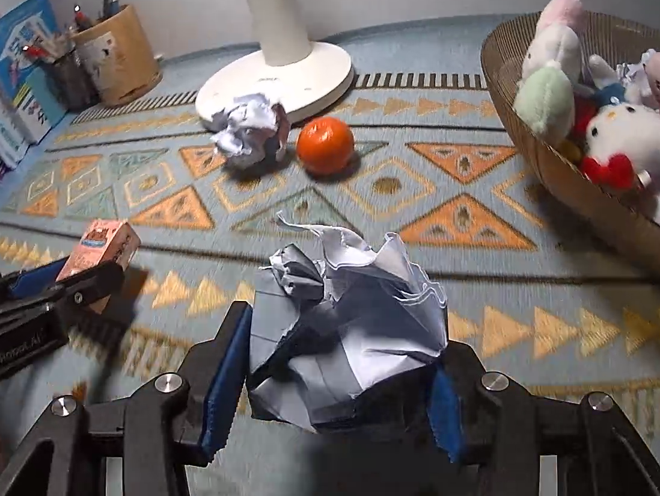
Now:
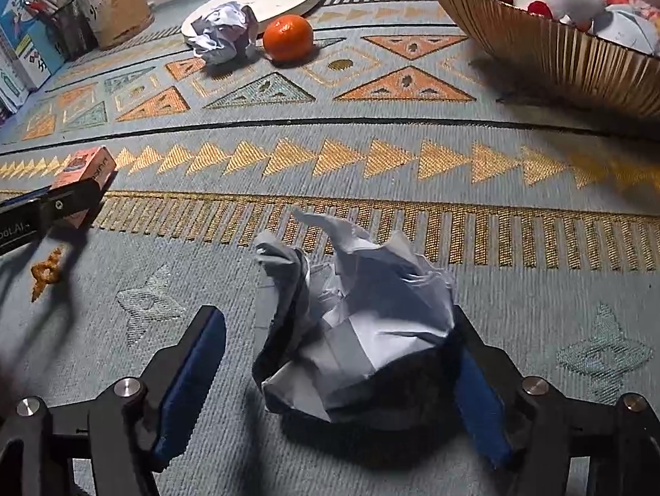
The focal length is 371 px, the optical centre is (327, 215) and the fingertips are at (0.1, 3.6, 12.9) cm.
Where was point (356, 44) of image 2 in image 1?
[401, 154]
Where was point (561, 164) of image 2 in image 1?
[615, 327]
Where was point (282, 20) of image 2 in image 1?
[319, 124]
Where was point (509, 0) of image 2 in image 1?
[583, 140]
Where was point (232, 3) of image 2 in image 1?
[260, 95]
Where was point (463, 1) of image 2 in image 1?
[536, 147]
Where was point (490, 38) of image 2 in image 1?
[557, 186]
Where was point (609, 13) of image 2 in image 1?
out of view
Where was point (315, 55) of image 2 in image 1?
[355, 167]
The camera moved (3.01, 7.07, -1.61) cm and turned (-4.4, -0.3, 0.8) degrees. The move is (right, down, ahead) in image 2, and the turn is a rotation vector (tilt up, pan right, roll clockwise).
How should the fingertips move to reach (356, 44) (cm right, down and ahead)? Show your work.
Match in image 1: (401, 154)
Lens distortion: too large to triangulate
Depth by eye ≈ 26.9 cm
Right of the camera ≈ 2.2 cm
Down from the camera ≈ -13.4 cm
From the fingertips = (right, down, depth) − fingertips = (2.2, -13.4, 26.9) − (0.1, 3.6, 12.9) = (2.1, -17.0, 14.0) cm
Is that point where the fingertips would close? no
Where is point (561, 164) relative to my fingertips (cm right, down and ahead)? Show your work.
Match in image 1: (615, 327)
Lens distortion: too large to triangulate
Depth by eye ≈ 16.1 cm
Right of the camera ≈ 11.9 cm
Down from the camera ≈ -2.6 cm
From the fingertips = (right, down, depth) − fingertips = (11.9, -2.6, 16.1) − (0.1, 3.6, 12.9) = (11.8, -6.2, 3.2) cm
Is that point where the fingertips would close? no
